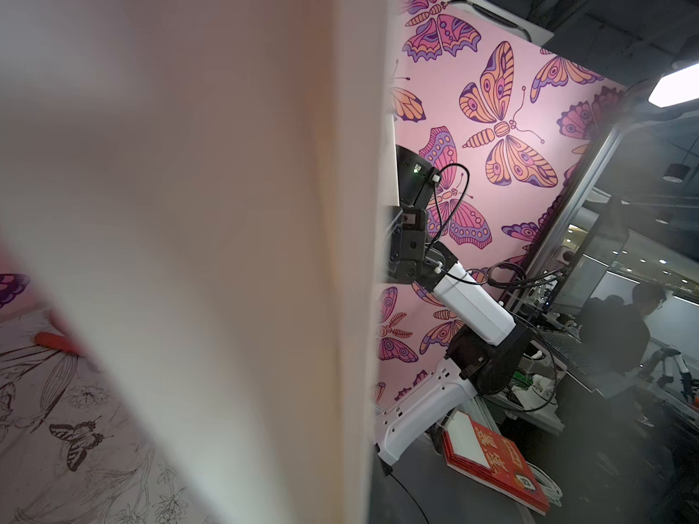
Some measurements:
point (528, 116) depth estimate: 65.6 centimetres
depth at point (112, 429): 49.6 centimetres
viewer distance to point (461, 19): 63.1 centimetres
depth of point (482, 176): 69.1 centimetres
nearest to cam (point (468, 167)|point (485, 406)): point (468, 167)
